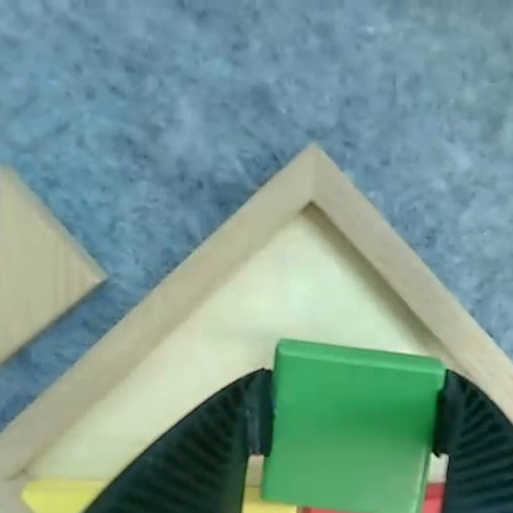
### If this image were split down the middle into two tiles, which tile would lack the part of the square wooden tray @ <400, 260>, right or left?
left

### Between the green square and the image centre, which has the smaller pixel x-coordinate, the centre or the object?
the centre

